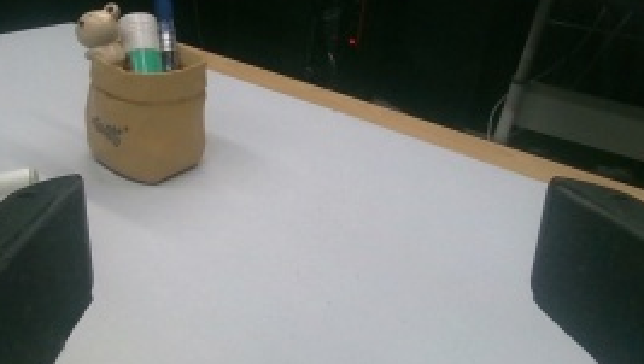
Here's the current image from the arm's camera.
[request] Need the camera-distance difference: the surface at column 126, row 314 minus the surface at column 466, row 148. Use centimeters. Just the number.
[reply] -26.4
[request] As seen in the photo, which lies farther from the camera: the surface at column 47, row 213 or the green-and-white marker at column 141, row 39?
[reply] green-and-white marker at column 141, row 39
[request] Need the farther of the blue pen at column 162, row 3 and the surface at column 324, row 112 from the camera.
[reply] surface at column 324, row 112
